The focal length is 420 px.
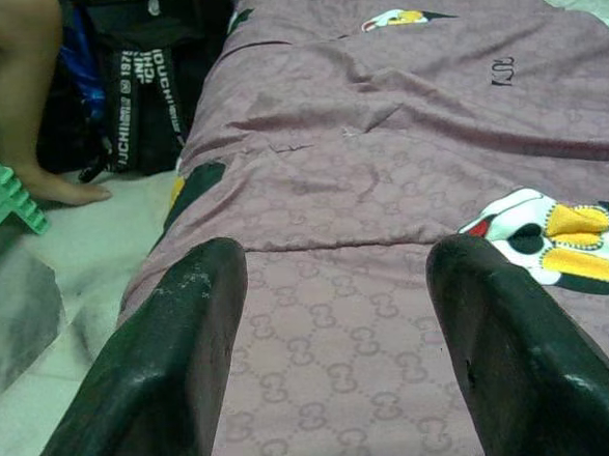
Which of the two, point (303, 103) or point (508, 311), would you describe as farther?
point (303, 103)

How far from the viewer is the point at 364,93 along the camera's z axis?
45.0cm

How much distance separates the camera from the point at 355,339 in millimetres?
219

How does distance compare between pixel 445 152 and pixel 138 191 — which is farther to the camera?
pixel 138 191

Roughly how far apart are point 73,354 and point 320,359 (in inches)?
28.65

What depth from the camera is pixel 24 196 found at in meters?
0.952

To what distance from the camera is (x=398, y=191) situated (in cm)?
31.7

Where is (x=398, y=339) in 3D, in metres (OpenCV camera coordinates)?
(0.049, 0.058, 0.215)

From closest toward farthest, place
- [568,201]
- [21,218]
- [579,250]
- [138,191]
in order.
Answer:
[579,250], [568,201], [21,218], [138,191]

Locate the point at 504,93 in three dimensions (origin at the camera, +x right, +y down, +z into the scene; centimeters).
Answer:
(20.3, -13.6, 42.2)

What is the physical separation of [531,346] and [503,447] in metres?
0.020

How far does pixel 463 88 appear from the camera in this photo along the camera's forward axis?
436 millimetres

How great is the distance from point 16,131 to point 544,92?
3.161ft

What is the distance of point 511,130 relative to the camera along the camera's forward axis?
1.181ft

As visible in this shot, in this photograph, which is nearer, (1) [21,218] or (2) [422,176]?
(2) [422,176]

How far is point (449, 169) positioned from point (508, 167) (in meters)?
0.053

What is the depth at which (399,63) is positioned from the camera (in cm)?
48.7

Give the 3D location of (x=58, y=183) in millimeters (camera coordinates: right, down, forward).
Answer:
(-589, -105, 1017)

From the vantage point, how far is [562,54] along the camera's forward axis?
48.0 centimetres

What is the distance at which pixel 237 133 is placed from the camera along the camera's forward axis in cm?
42.2

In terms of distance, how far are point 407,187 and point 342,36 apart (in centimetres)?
38.3

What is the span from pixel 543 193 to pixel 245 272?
0.875 feet

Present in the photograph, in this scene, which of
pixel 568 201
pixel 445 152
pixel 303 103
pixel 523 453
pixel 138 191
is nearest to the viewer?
pixel 523 453
